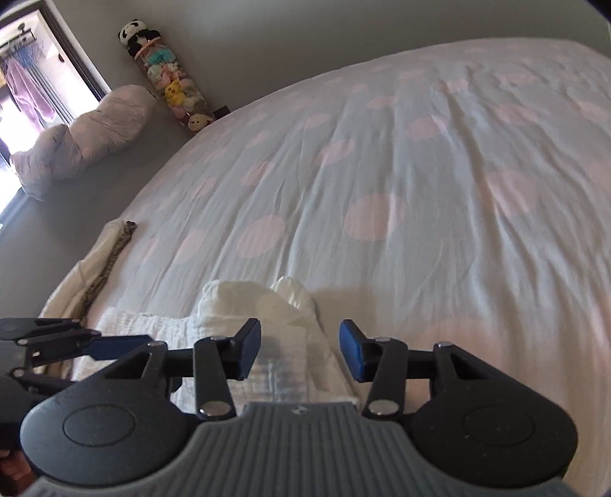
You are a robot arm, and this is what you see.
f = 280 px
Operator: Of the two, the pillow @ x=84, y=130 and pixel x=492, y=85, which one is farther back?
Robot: the pillow @ x=84, y=130
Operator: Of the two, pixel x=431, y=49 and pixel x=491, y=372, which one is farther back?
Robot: pixel x=431, y=49
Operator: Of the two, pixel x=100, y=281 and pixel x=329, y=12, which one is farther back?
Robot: pixel x=329, y=12
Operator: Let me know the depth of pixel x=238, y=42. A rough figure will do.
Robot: ~1510 millimetres
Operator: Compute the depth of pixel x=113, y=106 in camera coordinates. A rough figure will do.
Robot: ~1403 millimetres
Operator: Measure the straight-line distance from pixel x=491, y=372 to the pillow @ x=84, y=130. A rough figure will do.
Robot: ~1964 millimetres
